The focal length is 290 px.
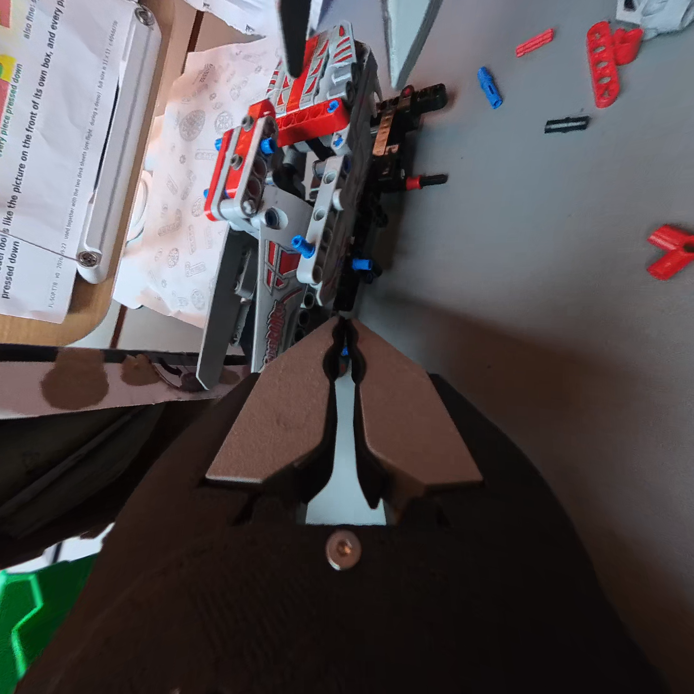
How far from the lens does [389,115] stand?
0.537 ft

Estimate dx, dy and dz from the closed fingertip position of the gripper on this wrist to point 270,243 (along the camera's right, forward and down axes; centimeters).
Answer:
(-2.9, -4.1, -2.5)

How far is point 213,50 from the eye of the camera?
0.900ft

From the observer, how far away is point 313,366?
99mm

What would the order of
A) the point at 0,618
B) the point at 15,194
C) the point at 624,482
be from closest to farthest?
the point at 624,482, the point at 0,618, the point at 15,194

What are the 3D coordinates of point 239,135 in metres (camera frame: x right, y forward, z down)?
(-0.042, 0.113, -0.082)

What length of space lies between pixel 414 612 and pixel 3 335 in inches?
12.09

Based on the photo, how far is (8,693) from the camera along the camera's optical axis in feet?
0.561

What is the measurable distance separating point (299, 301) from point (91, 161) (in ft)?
0.753

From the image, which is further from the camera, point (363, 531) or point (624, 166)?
point (624, 166)

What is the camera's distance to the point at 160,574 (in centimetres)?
4.7

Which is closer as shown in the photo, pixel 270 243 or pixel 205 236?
pixel 270 243

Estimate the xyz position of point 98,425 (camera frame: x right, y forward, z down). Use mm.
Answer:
(-202, 236, 64)

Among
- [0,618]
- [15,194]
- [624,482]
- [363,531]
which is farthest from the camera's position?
[15,194]

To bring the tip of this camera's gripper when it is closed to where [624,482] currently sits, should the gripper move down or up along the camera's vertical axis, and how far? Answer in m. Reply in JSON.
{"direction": "down", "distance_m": 0.066}

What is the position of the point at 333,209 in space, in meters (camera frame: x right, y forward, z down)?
(-0.006, 0.122, -0.057)

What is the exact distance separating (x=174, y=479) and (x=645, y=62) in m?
0.230

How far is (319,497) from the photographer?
0.178 m

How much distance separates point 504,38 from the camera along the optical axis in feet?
0.506

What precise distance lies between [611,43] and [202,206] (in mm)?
273

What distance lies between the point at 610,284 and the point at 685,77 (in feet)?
0.281

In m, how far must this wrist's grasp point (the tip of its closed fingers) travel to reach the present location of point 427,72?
0.160

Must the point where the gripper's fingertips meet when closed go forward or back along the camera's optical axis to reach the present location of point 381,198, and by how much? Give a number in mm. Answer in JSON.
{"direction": "forward", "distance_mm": 30}

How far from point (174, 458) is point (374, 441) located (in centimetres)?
4.8

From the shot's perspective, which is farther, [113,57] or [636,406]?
[113,57]

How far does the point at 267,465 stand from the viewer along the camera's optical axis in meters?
0.068

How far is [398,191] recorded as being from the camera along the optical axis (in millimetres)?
173
